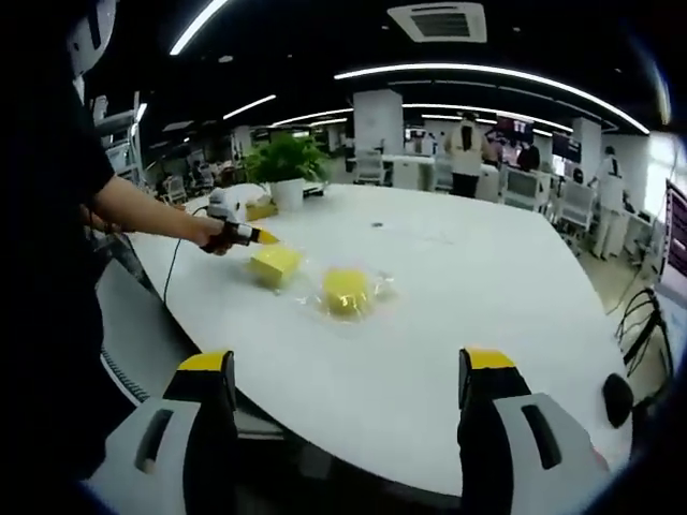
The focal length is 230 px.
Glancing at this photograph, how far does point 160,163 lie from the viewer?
13.154ft

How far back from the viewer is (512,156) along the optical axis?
2341 mm

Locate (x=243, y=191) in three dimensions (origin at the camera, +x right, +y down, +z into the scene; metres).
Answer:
(-0.754, -0.458, 1.508)

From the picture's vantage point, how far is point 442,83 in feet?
12.277

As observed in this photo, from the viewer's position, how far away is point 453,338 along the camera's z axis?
0.294m

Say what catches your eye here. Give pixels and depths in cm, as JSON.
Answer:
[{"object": "white pot", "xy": [288, 196], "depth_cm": 90.1}, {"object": "white table", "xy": [462, 323], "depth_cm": 31.8}, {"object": "squarish block", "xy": [276, 263], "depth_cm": 44.4}]

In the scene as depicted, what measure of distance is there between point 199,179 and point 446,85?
6.576m

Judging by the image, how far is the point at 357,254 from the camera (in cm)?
54.5

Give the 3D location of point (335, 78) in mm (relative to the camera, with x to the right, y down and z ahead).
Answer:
(-208, -3506, 3562)

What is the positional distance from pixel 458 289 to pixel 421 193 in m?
0.807

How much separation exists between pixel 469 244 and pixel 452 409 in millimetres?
475

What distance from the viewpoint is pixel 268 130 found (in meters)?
5.034

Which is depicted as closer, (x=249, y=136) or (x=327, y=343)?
(x=327, y=343)

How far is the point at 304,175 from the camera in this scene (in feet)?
2.868

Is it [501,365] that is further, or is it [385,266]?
[385,266]

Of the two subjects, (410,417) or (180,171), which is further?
(180,171)

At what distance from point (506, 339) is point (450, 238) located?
0.375 meters

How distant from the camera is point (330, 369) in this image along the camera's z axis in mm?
269
